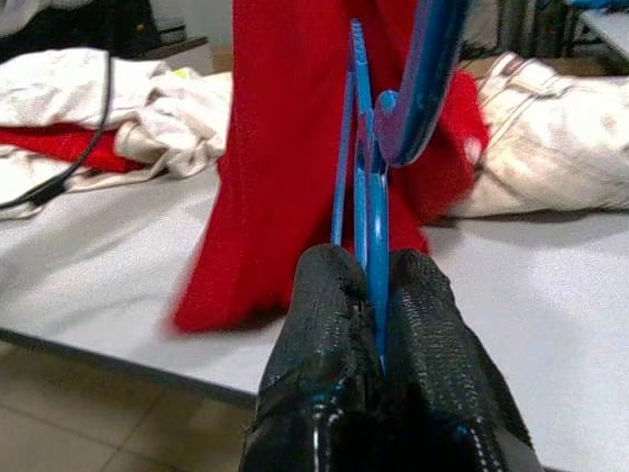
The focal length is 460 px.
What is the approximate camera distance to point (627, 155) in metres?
0.328

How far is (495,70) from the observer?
1.410 feet

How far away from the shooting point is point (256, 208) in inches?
10.42

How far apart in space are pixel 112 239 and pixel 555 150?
0.401 metres

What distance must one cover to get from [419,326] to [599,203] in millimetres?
365

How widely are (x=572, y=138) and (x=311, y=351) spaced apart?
0.354m

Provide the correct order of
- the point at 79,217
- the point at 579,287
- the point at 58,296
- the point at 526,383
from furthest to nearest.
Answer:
the point at 79,217, the point at 58,296, the point at 579,287, the point at 526,383

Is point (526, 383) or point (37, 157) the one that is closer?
point (526, 383)

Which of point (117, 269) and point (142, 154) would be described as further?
point (142, 154)

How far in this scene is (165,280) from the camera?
0.373m

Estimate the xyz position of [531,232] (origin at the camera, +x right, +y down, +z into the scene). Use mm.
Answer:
(179, -3, 367)

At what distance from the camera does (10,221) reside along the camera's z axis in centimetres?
50.7

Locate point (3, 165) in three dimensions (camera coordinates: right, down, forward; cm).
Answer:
(-37.3, -8.5, 55.1)

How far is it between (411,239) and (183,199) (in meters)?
0.284

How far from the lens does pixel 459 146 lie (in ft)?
1.027

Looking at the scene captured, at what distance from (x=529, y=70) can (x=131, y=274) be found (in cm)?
40.0

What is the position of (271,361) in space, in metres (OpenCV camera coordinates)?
(-0.006, 0.018, 0.066)

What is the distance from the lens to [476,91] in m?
0.421

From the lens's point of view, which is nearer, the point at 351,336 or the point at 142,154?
the point at 351,336

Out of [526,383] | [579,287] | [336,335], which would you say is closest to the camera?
[336,335]

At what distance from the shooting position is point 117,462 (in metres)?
1.096

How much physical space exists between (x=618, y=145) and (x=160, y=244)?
389 millimetres

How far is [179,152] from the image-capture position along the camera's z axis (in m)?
0.566
